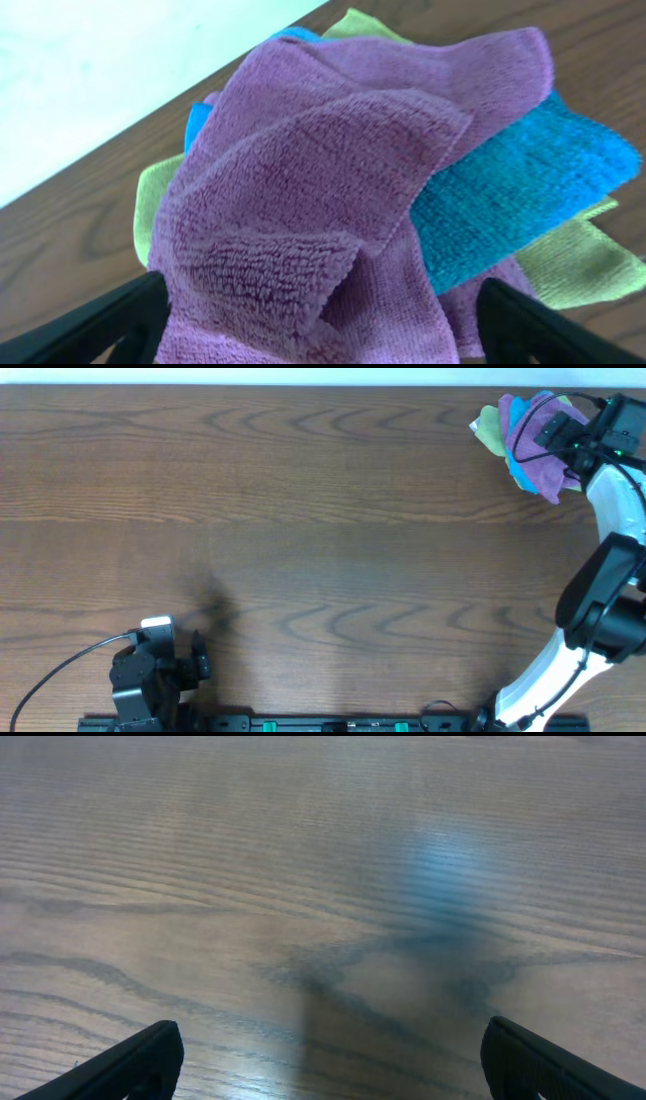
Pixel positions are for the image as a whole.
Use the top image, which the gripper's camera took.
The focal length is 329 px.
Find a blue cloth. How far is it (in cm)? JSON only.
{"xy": [514, 192], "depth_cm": 13.5}
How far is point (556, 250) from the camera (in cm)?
17.6
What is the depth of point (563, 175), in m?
0.133
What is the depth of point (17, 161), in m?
0.306
